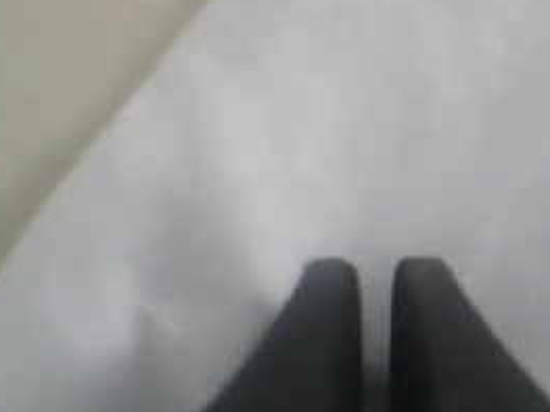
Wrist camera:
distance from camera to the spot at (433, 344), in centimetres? 9.8 cm.
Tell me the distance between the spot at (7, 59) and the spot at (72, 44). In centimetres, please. 0.8 cm.
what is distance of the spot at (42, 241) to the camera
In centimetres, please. 12.4 cm.
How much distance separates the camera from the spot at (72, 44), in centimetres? 12.6 cm.
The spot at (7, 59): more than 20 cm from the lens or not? No.
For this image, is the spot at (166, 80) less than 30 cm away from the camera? Yes.
